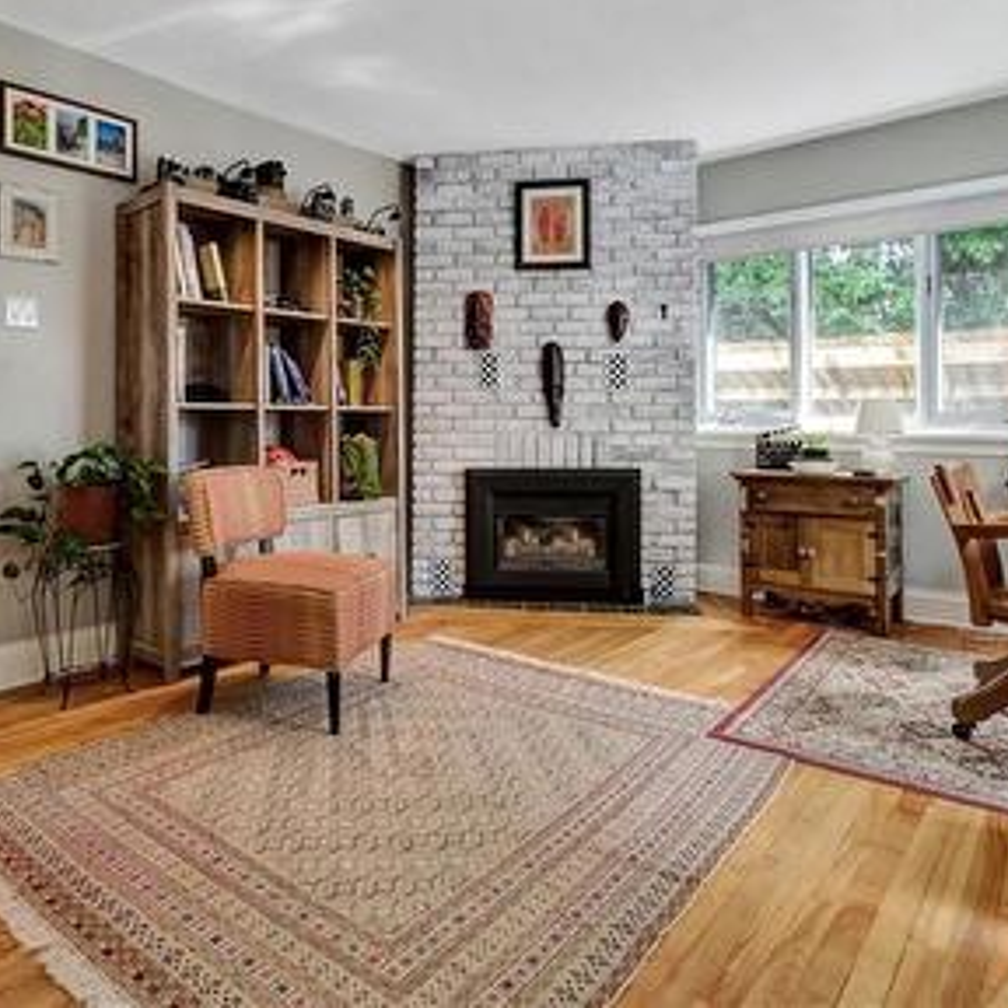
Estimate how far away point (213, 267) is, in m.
3.25
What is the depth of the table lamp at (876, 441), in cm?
367.0
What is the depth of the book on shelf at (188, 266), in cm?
313.3
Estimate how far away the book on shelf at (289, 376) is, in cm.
355.5
